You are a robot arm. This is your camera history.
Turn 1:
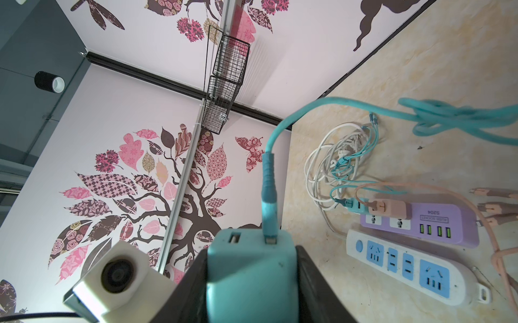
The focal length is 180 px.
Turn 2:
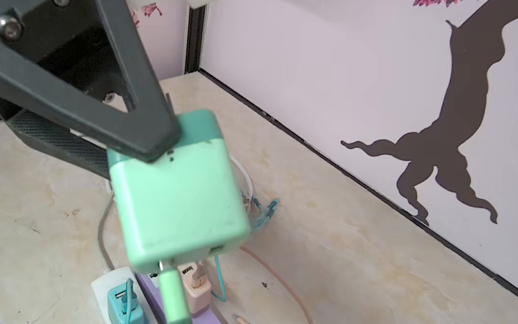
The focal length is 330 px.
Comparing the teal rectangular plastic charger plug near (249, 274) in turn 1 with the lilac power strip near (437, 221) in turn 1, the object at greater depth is the lilac power strip.
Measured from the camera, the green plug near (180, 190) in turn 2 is 0.102 m away.
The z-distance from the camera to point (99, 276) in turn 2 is 0.380 m.
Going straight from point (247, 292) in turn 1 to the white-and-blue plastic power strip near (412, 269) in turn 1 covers 0.340 m.
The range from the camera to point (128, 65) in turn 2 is 0.107 m.
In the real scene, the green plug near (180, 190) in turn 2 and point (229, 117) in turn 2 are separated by 0.645 m, point to point.
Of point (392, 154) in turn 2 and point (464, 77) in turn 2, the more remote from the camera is point (392, 154) in turn 2.
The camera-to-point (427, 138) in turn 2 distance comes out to 0.619 m.
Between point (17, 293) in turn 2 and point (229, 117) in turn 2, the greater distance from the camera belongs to point (229, 117) in turn 2.
